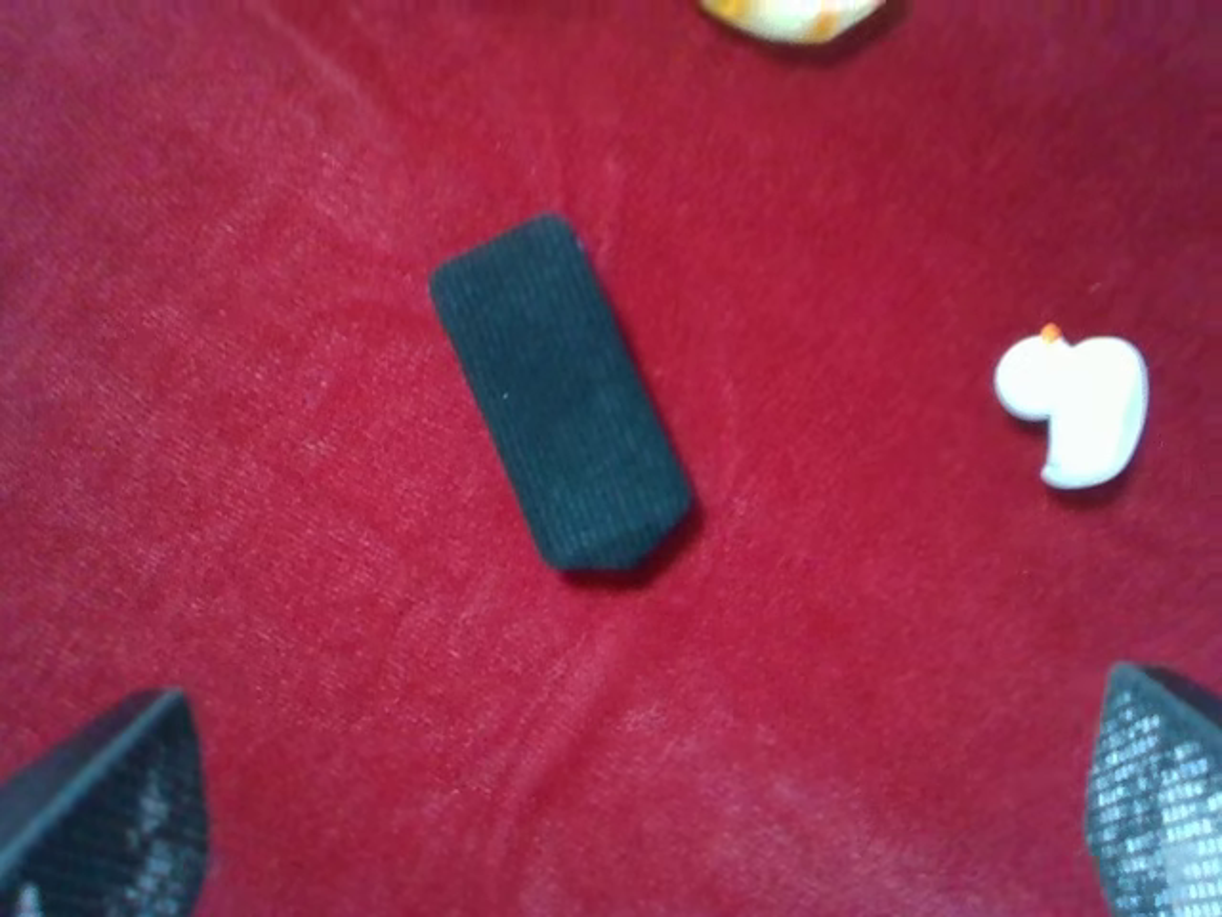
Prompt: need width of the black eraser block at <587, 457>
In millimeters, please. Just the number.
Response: 54

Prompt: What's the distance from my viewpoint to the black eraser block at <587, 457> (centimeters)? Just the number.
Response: 38.8

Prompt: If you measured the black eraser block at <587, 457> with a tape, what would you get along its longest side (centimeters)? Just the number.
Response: 12.0

